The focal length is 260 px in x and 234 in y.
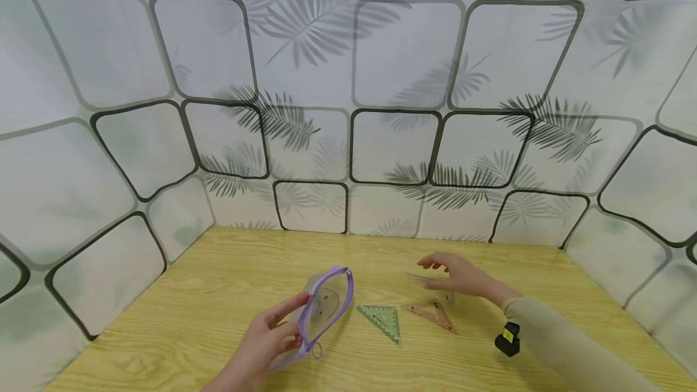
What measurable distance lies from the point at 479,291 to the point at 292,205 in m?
0.470

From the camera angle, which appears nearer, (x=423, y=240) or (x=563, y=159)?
(x=563, y=159)

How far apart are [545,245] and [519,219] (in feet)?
0.413

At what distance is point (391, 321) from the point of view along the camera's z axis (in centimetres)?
49.5

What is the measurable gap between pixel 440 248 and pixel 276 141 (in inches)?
20.57

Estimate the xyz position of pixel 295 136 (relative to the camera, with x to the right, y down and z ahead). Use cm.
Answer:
(-11.7, -14.8, 58.5)

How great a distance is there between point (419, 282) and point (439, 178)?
27.3cm

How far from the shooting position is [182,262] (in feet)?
2.054

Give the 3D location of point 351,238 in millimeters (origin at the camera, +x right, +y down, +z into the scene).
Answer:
(11, 133, 736)

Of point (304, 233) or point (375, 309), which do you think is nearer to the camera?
point (375, 309)

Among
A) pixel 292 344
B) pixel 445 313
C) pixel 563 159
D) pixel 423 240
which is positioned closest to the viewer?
pixel 292 344

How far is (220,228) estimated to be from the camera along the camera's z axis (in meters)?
0.751

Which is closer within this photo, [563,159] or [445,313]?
[445,313]

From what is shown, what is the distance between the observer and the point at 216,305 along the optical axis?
0.517 metres

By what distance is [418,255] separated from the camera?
2.202ft

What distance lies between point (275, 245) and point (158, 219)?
26.8 cm

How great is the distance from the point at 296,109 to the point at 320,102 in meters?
0.053

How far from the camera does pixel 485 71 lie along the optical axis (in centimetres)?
49.9

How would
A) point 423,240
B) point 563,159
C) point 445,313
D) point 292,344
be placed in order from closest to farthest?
point 292,344 < point 445,313 < point 563,159 < point 423,240

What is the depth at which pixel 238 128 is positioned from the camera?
58.6cm

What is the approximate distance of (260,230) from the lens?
76.4 centimetres

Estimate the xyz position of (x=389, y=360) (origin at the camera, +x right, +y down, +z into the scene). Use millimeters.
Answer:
(69, 305, 435)

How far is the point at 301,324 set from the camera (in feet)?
1.319
